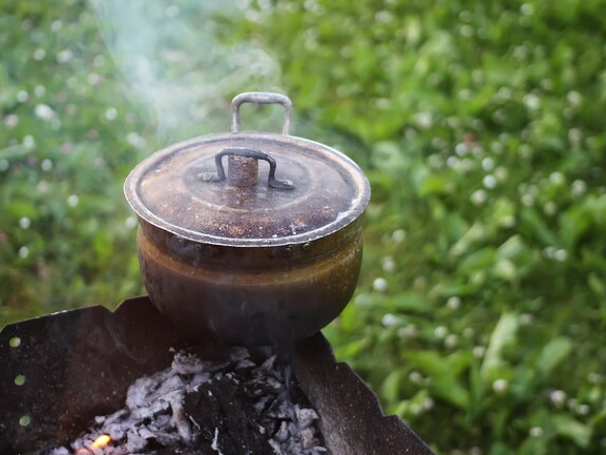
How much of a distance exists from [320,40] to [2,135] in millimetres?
2802

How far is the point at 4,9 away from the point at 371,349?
4.30 meters

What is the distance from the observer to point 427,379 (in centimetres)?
320

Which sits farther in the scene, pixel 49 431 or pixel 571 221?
pixel 571 221

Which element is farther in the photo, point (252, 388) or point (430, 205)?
point (430, 205)

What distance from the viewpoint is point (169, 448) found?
2.08m

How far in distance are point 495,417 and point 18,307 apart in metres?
2.38

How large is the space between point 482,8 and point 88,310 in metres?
4.66

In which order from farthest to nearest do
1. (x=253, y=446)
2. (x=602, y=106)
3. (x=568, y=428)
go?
(x=602, y=106)
(x=568, y=428)
(x=253, y=446)

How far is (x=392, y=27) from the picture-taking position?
5694 millimetres

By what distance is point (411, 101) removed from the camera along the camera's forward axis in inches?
190

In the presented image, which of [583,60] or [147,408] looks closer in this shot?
[147,408]

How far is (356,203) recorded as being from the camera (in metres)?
2.04

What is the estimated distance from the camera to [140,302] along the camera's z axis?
240 cm

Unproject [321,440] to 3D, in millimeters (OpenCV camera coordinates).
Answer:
(64, 727, 2296)

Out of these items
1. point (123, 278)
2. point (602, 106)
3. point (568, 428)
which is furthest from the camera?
point (602, 106)

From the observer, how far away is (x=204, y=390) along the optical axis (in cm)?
209

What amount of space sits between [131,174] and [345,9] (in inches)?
177

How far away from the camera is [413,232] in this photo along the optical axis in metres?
4.00

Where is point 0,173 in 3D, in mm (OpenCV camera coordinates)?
(-1835, -325, 4066)

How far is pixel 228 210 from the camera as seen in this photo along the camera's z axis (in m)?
1.94

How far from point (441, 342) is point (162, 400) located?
163 centimetres

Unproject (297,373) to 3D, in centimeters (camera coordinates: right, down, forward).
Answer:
(-2, 53, 244)
